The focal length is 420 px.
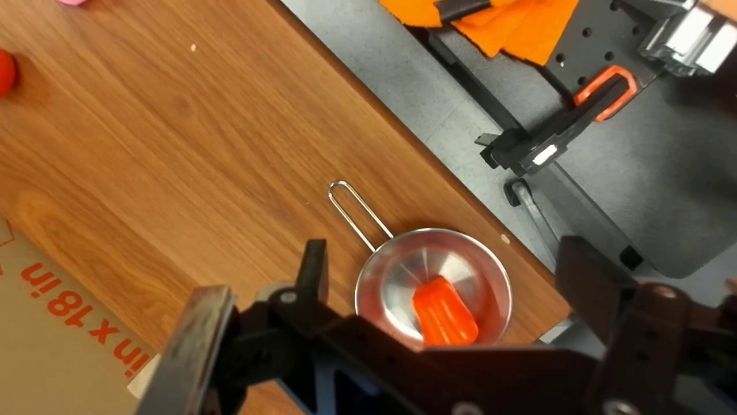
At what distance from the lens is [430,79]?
1105 millimetres

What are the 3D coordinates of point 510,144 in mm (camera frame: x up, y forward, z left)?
(58, 394, -134)

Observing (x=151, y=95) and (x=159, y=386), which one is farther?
(x=151, y=95)

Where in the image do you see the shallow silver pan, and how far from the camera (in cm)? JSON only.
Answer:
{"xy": [475, 270], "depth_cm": 38.1}

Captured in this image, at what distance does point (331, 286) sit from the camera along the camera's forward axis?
41.3 cm

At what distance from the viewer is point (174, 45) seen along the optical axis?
0.37 m

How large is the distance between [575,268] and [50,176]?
470mm

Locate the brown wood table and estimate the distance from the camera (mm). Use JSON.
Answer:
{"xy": [190, 144], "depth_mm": 389}

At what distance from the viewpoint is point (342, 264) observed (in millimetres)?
405

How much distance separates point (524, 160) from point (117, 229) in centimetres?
38.7

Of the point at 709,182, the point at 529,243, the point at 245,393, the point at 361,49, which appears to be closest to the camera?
the point at 245,393

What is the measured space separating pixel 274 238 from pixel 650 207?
13.12 inches

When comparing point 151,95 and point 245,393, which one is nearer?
point 245,393

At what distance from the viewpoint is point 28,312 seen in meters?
0.41

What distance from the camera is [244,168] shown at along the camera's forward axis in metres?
0.39

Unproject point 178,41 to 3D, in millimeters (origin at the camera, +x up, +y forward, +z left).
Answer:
(145, 369, 165)

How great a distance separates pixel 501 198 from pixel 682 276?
2.624ft

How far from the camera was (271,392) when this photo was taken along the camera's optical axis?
44.9 centimetres

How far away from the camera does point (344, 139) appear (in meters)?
0.37
